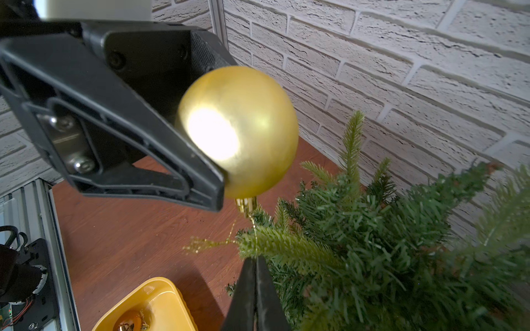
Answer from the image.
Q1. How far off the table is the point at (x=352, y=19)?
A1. about 12.5 inches

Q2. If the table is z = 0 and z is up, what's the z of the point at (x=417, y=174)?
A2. about 4.1 inches

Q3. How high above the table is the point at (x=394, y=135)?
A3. about 6.1 inches

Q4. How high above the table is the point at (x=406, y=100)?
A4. about 8.9 inches

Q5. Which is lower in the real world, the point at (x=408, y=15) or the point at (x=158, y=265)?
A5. the point at (x=158, y=265)

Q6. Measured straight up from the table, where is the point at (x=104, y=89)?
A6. about 17.3 inches

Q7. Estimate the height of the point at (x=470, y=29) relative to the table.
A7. about 13.6 inches

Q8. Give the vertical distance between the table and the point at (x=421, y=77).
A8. about 10.7 inches

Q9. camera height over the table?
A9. about 18.8 inches

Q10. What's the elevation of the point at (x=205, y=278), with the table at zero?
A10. about 0.0 inches

